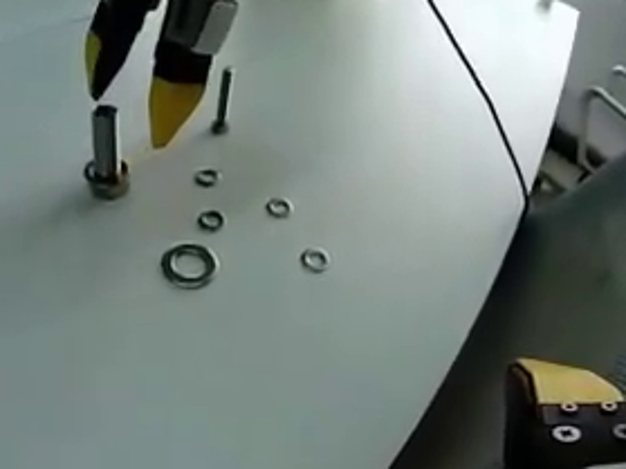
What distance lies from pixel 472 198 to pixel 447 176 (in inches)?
1.32

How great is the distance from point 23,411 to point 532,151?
0.555 metres

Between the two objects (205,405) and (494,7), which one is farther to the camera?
(494,7)

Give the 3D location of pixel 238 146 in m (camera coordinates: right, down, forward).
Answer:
(-0.062, -0.074, 0.394)

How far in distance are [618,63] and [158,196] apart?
2.493 metres

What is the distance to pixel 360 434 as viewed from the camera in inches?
9.50

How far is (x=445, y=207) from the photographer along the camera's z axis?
0.400 metres

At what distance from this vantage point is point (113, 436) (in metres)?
0.204

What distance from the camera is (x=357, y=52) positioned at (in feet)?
2.004

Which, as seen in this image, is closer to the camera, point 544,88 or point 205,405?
point 205,405

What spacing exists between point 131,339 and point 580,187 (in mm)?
378

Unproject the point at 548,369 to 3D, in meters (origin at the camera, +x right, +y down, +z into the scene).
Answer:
(0.061, 0.036, 0.108)

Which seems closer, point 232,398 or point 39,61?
point 232,398

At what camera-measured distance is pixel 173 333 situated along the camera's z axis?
0.256 meters

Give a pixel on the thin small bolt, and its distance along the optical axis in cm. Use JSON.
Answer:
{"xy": [223, 97], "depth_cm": 38.2}

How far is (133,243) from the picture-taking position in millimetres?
293

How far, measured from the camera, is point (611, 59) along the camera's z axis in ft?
6.486

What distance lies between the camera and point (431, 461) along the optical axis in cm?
23.6
